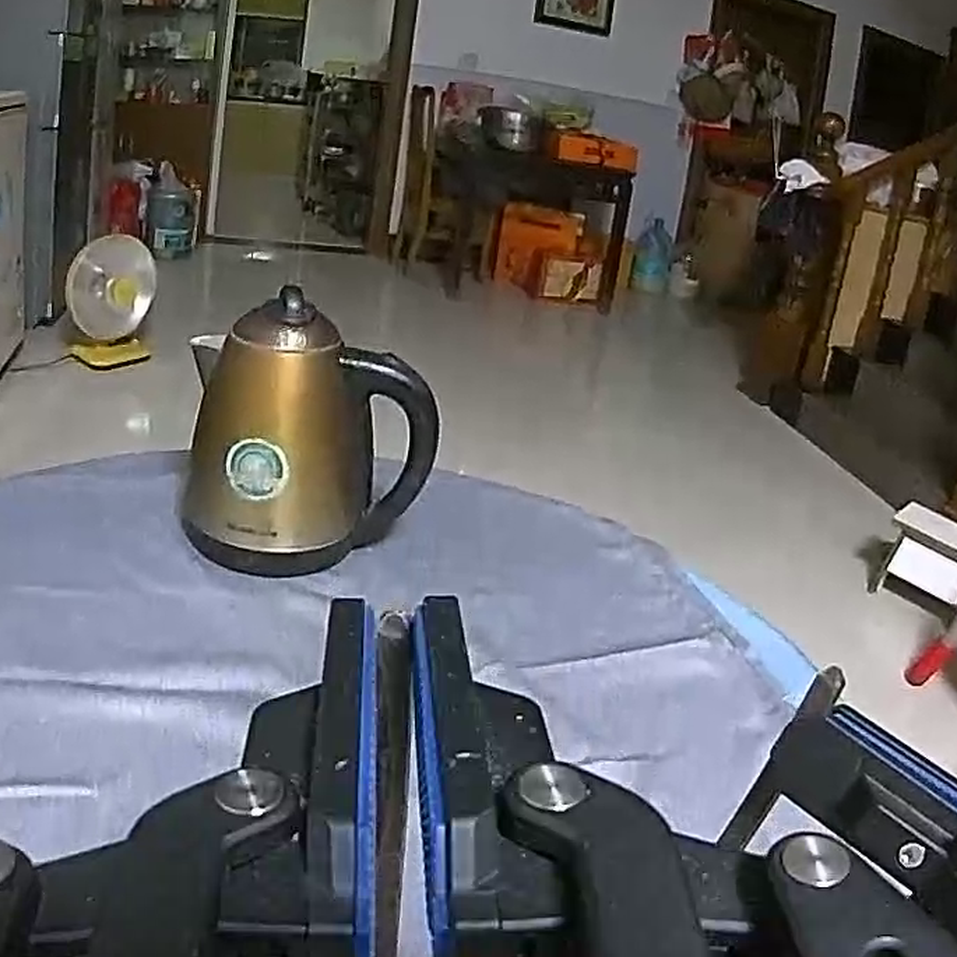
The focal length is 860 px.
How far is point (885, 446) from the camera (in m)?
2.596
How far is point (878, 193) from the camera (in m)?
2.914
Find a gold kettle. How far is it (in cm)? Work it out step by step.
Pixel: (275, 499)
Endpoints: (302, 573), (319, 312)
Apparent span = sqrt((319 - 302)^2 + (573 - 312)^2) = 262 px
Real span: about 22.0 cm
Depth = focal length * real span / apparent span = 860 * 22.0 / 262 = 72.2 cm
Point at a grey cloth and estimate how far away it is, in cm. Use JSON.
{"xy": [18, 662], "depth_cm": 55.5}
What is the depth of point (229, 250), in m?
4.466
